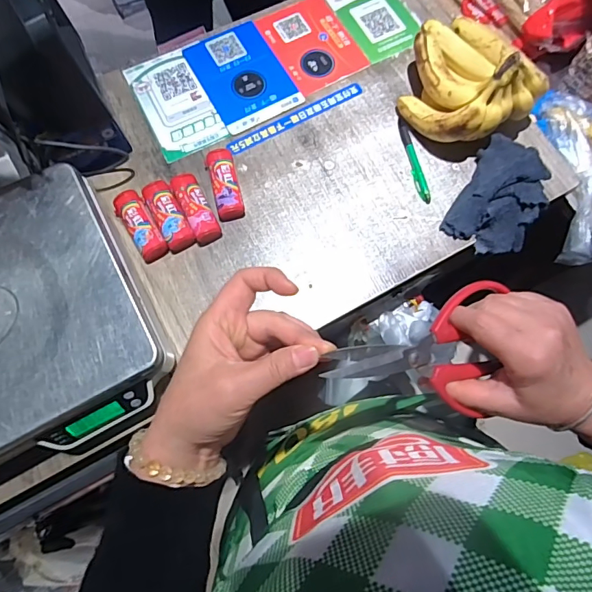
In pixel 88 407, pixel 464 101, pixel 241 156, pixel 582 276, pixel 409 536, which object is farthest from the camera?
pixel 582 276

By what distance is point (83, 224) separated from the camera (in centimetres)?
48.5

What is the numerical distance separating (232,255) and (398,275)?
0.218 m

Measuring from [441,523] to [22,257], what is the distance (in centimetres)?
46.9

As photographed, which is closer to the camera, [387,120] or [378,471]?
[378,471]

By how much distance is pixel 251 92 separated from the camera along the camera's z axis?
0.635 metres

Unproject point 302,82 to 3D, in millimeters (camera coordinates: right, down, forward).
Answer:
(10, -320, 639)

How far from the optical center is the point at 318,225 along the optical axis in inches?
23.18

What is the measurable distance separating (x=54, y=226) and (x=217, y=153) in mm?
219

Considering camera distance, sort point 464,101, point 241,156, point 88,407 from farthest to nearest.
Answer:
point 241,156, point 464,101, point 88,407

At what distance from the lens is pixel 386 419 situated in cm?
46.5

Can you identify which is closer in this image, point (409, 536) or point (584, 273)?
point (409, 536)

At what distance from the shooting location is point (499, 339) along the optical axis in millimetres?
308

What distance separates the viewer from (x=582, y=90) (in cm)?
66.0

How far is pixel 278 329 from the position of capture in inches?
11.93

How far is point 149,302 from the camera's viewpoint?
56.4cm

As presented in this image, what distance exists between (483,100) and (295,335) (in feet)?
1.385

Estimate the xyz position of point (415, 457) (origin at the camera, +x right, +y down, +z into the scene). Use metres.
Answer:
(0.076, 0.101, 0.285)

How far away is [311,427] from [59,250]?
337 millimetres

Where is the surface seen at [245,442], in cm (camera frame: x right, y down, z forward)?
(-9.2, 27.0, 85.8)

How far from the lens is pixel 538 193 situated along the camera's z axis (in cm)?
57.4

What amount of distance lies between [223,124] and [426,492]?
54.8 centimetres
